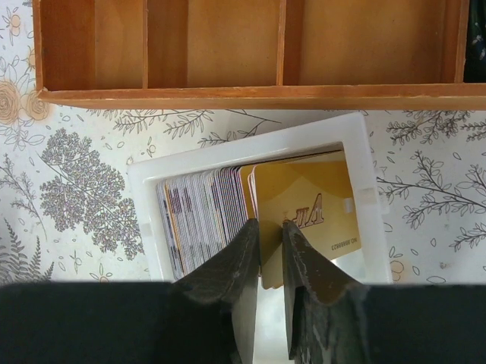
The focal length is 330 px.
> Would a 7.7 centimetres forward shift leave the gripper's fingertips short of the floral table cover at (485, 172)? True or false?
False
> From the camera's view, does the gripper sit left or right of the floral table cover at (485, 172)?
left
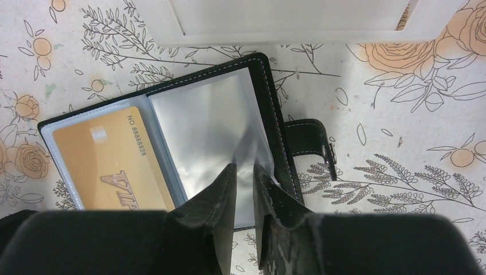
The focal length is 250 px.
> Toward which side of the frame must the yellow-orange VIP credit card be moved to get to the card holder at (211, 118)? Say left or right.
right
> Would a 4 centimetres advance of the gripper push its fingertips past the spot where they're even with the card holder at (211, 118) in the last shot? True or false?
True
